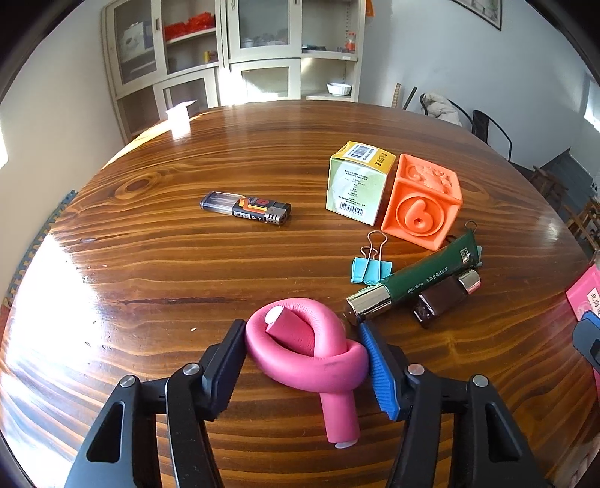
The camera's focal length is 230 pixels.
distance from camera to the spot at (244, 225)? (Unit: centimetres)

Roughly 18.4 centimetres.

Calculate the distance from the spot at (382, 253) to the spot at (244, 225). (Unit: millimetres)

They're about 112 millimetres apart.

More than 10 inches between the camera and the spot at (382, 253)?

no

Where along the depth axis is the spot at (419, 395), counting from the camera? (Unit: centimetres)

The depth is 6.2 centimetres.

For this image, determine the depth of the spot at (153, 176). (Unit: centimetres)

25.3 centimetres.

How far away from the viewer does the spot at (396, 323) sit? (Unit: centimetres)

The depth is 13.2 centimetres.

